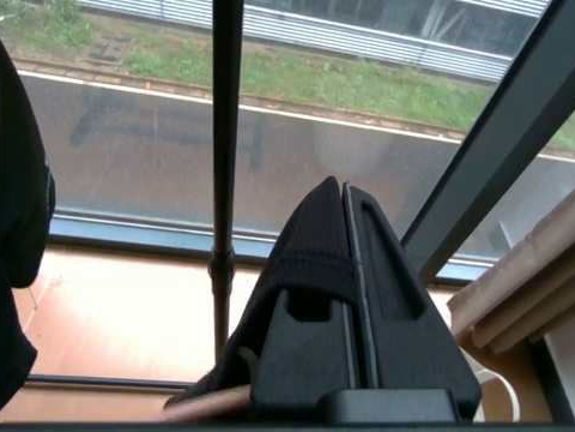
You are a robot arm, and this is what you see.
Q1. Say the depth of pixel 121,389. Answer in inches. Use a full sentence.
A1. In this image, the depth of pixel 121,389 is roughly 43.0 inches.

Q2. Need to know if pixel 538,252 is further from the camera than pixel 405,196.
A2. No.

Q3. Is the separation between pixel 76,334 and the camera under 20 inches?
A3. No.

Q4. Quick one: depth of pixel 89,141, in inches? Use a full sentence.
A4. The distance between the lens and pixel 89,141 is 44.1 inches.

Q5. Could you work out the distance between pixel 121,389 and pixel 89,141, in inches? Use a full sentence.
A5. The distance from pixel 121,389 to pixel 89,141 is 27.4 inches.

Q6. Could you check if pixel 345,76 is closer to the camera than 20 inches?
A6. No.

Q7. Estimate depth: pixel 53,328. Answer in inches. Use a full sentence.
A7. The camera sees pixel 53,328 at a depth of 46.1 inches.

Q8. how far pixel 405,196 from pixel 53,328
Answer in inches. Use a full sentence.
A8. The distance separating pixel 405,196 and pixel 53,328 is roughly 45.0 inches.

